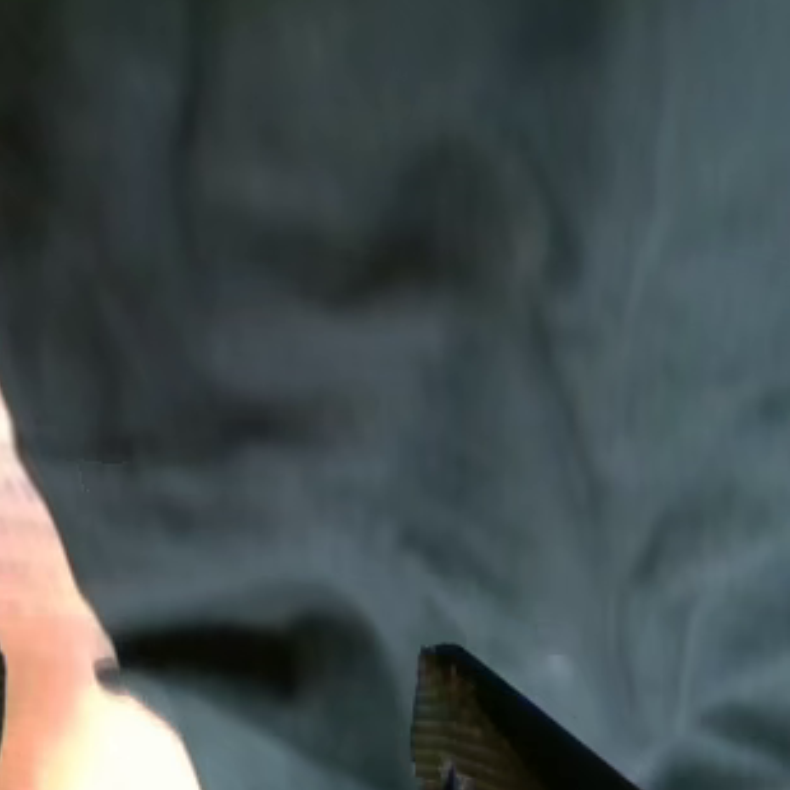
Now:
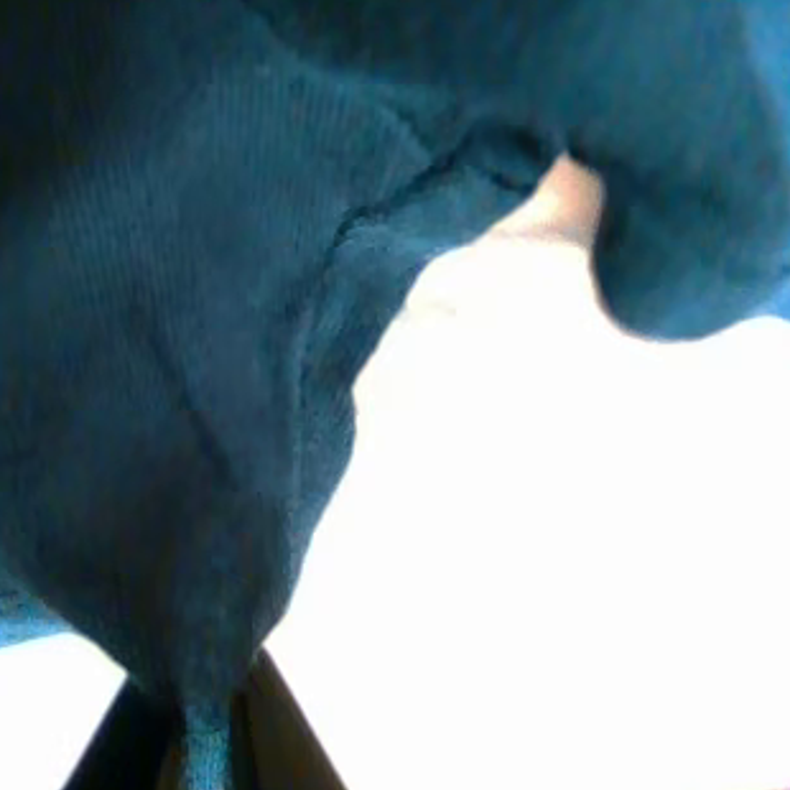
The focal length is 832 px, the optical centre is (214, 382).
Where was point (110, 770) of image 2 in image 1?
on the gripper
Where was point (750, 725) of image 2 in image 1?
out of view
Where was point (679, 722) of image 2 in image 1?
out of view
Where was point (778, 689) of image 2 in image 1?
out of view
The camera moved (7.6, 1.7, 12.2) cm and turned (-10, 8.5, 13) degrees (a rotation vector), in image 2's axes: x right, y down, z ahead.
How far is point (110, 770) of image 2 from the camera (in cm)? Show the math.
In image 1: it moves with the camera, so can't triangulate
Depth ≈ 6.2 cm
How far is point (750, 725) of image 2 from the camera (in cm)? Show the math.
In image 1: out of view, so can't triangulate
Depth ≈ 20.7 cm
